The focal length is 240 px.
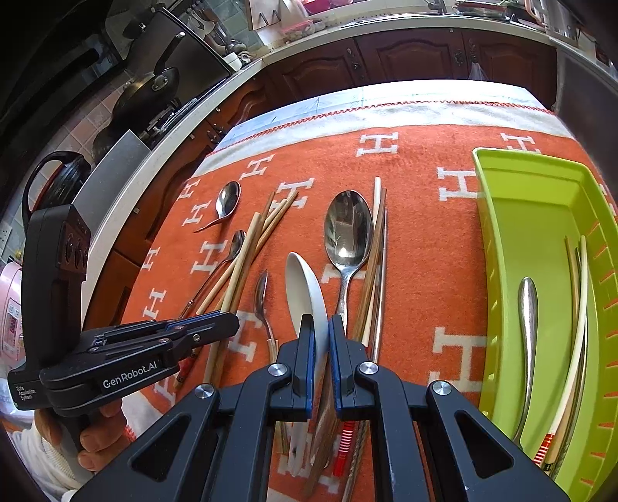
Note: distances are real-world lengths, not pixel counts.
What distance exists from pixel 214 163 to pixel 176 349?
39.8 cm

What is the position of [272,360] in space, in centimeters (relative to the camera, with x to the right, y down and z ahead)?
(-3.4, 6.9, 16.1)

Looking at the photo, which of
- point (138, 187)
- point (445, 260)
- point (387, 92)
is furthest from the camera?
point (138, 187)

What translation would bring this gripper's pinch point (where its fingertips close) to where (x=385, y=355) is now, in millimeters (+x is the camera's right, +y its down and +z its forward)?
(41, 21, 10)

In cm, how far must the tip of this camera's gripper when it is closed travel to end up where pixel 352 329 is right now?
3.5

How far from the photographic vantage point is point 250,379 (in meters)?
0.073

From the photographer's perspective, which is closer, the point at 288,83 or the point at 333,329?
the point at 333,329

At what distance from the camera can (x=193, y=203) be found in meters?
0.348

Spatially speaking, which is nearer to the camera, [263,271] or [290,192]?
[263,271]

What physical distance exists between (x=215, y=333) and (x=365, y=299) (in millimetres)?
107

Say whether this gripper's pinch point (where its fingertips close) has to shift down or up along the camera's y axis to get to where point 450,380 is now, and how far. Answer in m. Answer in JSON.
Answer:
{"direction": "down", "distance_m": 0.033}

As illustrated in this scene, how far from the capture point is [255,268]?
0.217 metres

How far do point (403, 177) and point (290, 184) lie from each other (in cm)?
12.6

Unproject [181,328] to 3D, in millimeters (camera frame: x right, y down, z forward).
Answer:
(-86, 39, 126)

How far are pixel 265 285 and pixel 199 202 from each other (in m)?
0.233

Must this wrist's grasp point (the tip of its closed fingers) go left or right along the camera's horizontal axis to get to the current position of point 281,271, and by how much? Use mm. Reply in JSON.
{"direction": "left", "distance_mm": 33}

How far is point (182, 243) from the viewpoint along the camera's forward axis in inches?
11.81

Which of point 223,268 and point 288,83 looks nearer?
point 223,268

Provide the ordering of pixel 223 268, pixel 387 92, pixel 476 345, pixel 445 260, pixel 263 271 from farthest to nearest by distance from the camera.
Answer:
1. pixel 387 92
2. pixel 223 268
3. pixel 263 271
4. pixel 445 260
5. pixel 476 345

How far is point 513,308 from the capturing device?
0.114m

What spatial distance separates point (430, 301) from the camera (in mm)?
143

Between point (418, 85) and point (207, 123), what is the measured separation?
1.703ft

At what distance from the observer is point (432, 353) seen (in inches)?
5.02

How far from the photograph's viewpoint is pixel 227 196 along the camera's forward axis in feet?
0.947

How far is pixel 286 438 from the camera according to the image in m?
0.131

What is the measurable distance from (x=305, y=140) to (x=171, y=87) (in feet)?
2.063

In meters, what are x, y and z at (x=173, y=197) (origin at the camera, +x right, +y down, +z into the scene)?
(-0.340, -0.158, 0.463)
